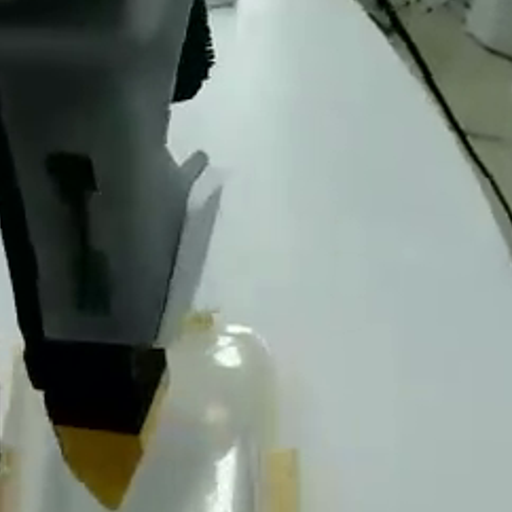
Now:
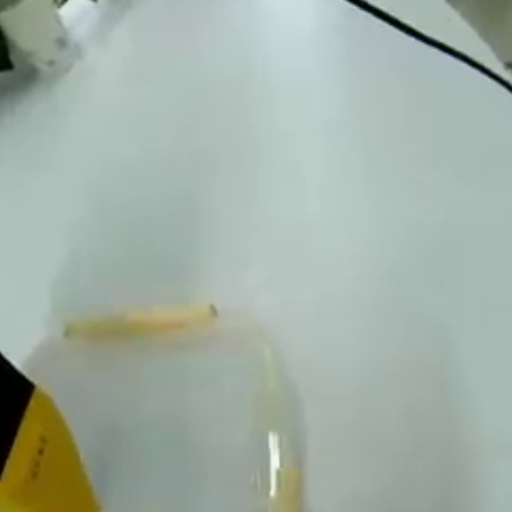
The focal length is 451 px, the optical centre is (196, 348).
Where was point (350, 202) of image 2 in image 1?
[324, 240]
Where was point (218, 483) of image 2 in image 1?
[208, 473]
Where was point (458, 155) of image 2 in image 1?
[417, 214]
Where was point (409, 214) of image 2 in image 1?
[374, 258]
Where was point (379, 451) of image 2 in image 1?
[348, 452]
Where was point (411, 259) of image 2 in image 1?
[374, 296]
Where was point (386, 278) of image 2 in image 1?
[353, 309]
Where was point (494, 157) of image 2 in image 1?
[446, 220]
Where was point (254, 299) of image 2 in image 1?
[240, 313]
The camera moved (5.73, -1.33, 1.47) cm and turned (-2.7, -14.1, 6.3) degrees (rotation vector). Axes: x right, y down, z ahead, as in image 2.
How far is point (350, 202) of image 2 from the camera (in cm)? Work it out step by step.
In image 1: (324, 240)
Lens distortion: too large to triangulate
Estimated depth ~ 25.3 cm
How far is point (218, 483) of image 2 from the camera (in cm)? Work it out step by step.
In image 1: (208, 473)
Lens distortion: small
With the camera's turn undone = (208, 473) rotated by (2.7, 14.1, -6.3) degrees = (334, 447)
Parallax in x = 334 - 218 = 116 px
Pixels from centre = 334 - 196 = 138 px
Depth = (focal length * move right - pixels from centre * move ahead) / parallax = (451 * 5.73 - 138 * 1.47) / 116 = (2584.23 - 202.86) / 116 = 2381.37 / 116 = 20.5 cm
